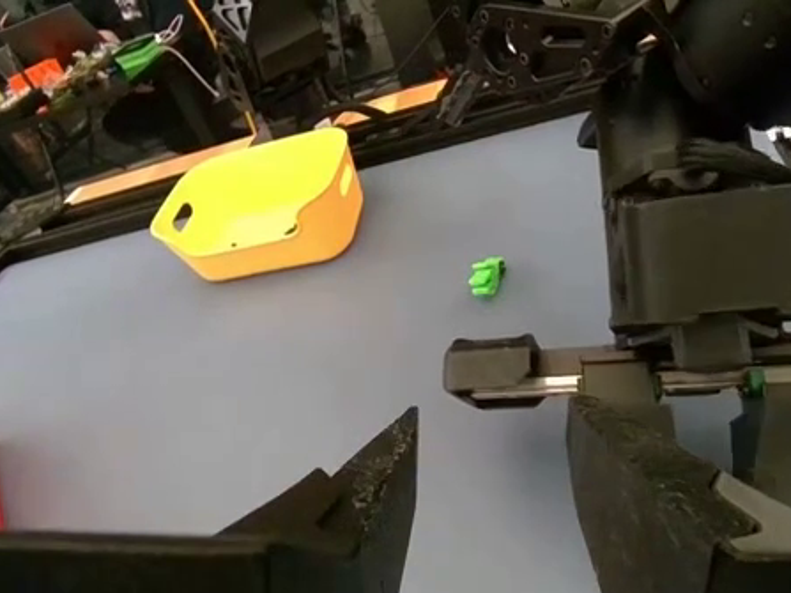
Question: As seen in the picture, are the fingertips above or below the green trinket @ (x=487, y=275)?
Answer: below

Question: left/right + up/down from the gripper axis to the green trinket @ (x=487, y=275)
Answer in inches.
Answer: right: 1.0 in, down: 1.3 in

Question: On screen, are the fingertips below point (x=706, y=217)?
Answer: yes

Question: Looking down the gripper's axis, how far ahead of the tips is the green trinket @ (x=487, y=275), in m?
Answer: approx. 0.234 m

